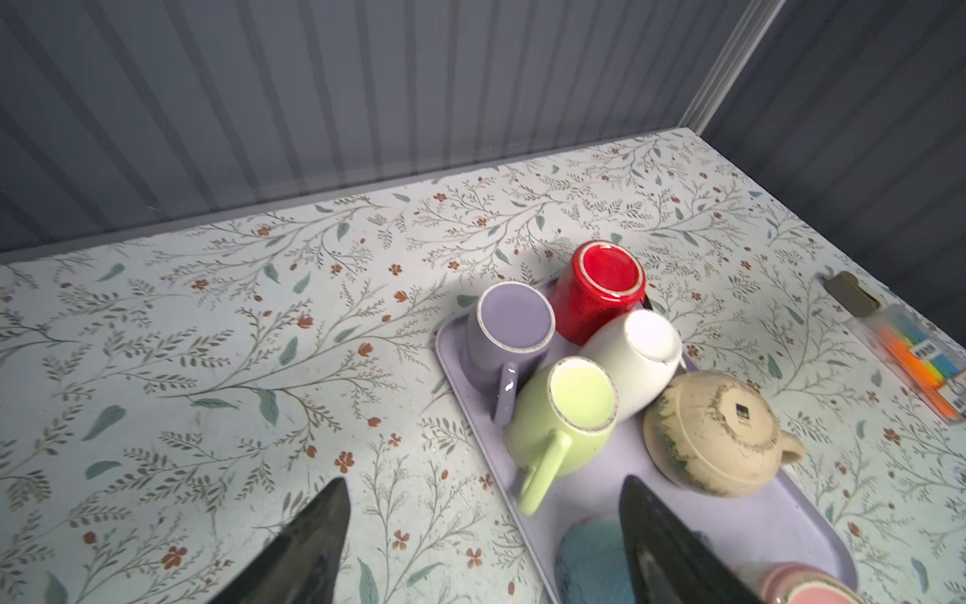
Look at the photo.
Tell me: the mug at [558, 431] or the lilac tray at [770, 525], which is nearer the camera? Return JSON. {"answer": "mug"}
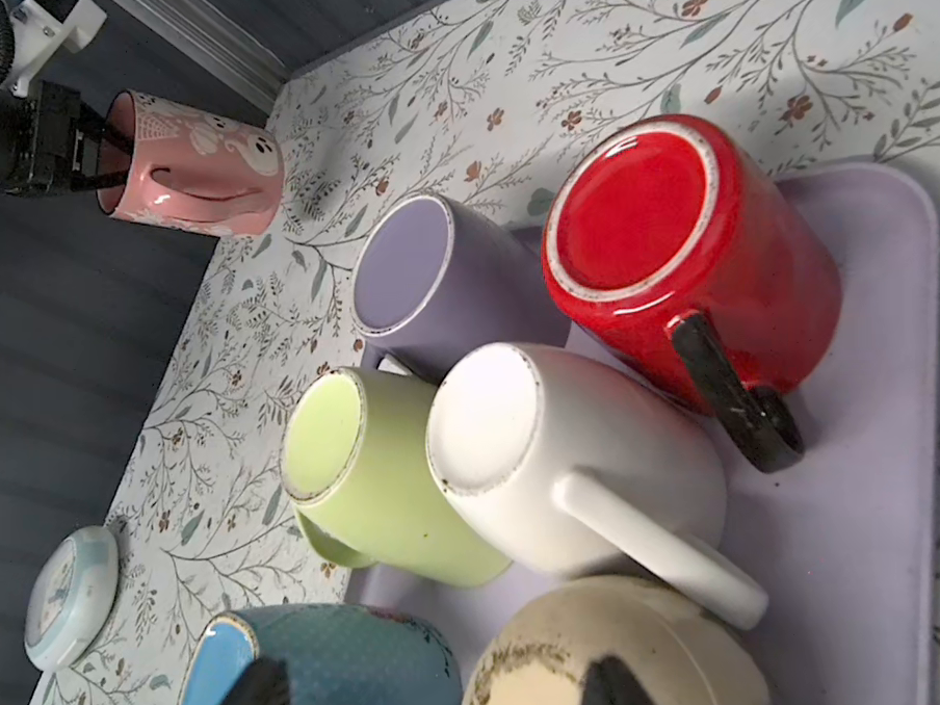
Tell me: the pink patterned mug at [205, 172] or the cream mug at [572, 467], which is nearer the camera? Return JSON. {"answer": "cream mug"}
